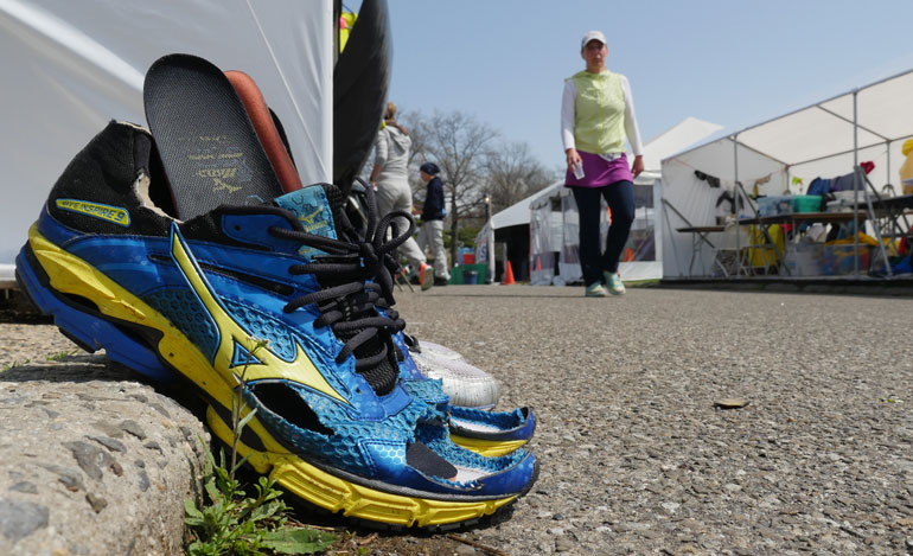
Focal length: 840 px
> is the camera less than 700 millimeters away from the shoe tongue located at (x=334, y=224)
Reply YES or NO.
YES
> Which one is closer up, the black insole located at (x=205, y=138) or the blue running shoe located at (x=251, y=300)?
the blue running shoe
> Say the depth of pixel (x=55, y=285).
432 millimeters
> What depth would a depth sensor at the camera report for pixel (x=161, y=248)?
419 millimeters
> From this vantage point, how far off is pixel (x=286, y=278)?
417 millimeters
> What is the distance between the camera and pixel (x=198, y=374)?
409 millimeters
> What distance is there between the shoe tongue located at (x=334, y=224) and the black insole located at (x=205, y=138)?
110 millimeters
